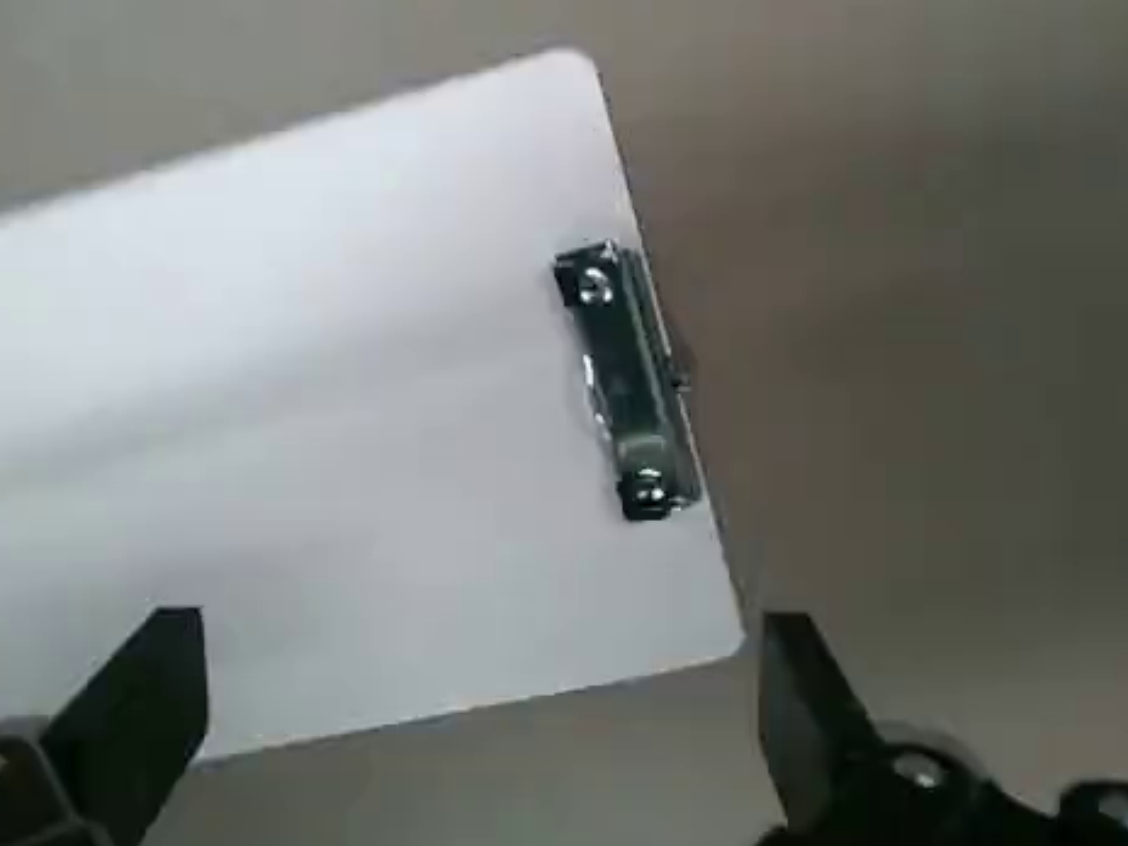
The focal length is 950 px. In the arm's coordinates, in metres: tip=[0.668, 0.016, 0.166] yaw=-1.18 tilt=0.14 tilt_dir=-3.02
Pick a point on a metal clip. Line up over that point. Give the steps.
Metal clip: at (625, 380)
Going straight down, the gripper lands at: (540, 342)
Error right in the picture ≈ 0.028 m
Error up in the picture ≈ -0.009 m
Picture right, in the arm's axes = (cos(yaw), sin(yaw)) = (cos(-1.18), sin(-1.18)) = (0.381, -0.925)
Picture up, in the arm's axes = (-sin(yaw), cos(yaw)) = (0.925, 0.381)
Move = error right × picture right + error up × picture up = 0.028 × (0.381, -0.925) + (-0.009) × (0.925, 0.381) = (0.002, -0.029) m
Target = tip + move = (0.668, 0.016) + (0.002, -0.029) = (0.670, -0.013) m
Length of the move = √(0.002² + (-0.029)²) = 0.029 m
Lined up before the move (within 0.02 m)? 0.029 ≥ 0.02, so no
